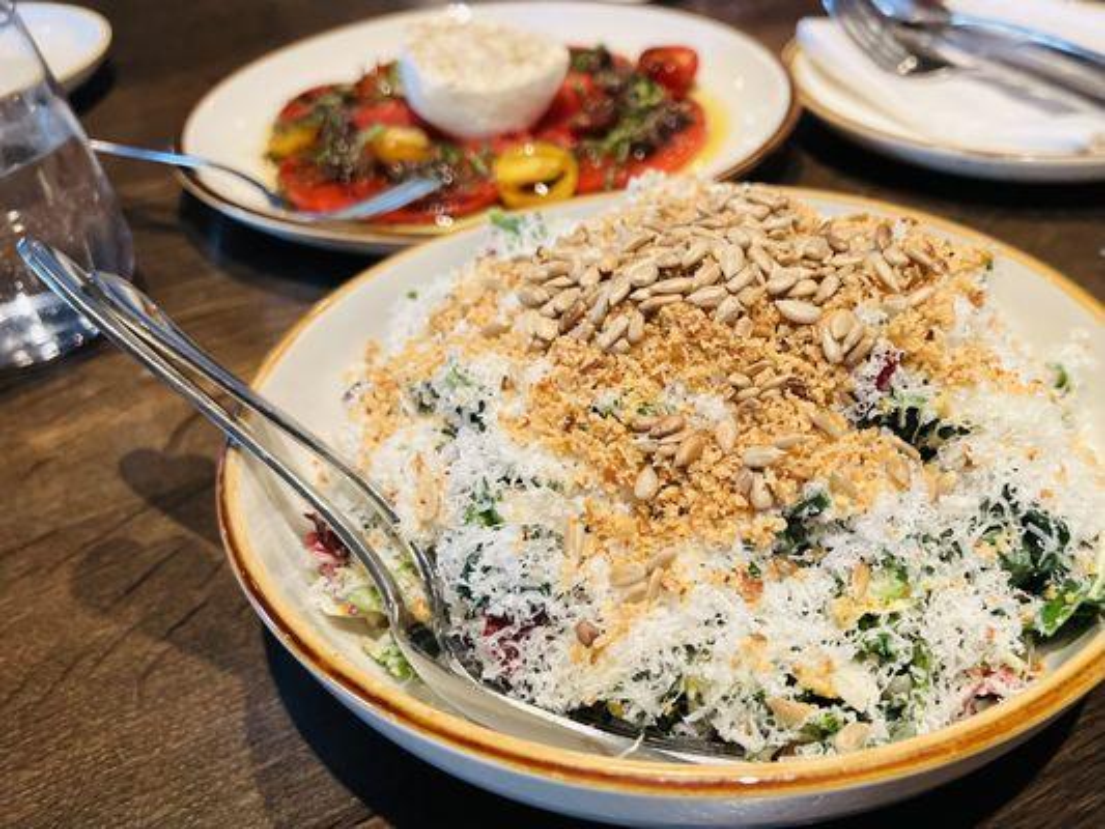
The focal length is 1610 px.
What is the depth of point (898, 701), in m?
0.382
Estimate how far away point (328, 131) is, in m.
0.629
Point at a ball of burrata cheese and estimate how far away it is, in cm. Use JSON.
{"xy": [479, 75], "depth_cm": 61.0}
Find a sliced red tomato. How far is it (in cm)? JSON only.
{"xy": [656, 160], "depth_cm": 61.2}
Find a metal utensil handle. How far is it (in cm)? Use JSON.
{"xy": [204, 405], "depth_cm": 41.3}
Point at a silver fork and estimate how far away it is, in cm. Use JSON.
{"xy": [291, 469], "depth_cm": 41.3}
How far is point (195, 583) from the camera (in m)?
0.449
